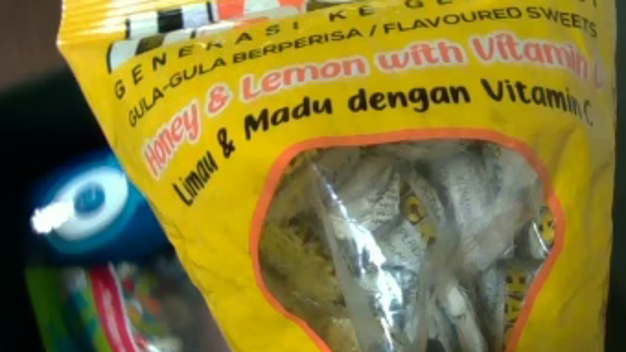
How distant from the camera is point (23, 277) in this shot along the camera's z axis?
0.745 feet

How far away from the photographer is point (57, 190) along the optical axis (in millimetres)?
232

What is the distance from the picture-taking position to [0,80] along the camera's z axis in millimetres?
292

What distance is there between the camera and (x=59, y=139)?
237 mm

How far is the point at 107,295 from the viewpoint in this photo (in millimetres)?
229

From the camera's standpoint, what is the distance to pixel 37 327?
22.1cm

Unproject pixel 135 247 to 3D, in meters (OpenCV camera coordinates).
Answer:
(-0.065, 0.027, 0.234)

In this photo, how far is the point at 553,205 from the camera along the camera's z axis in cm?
9.0

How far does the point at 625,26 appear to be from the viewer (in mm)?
309

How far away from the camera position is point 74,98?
224 millimetres
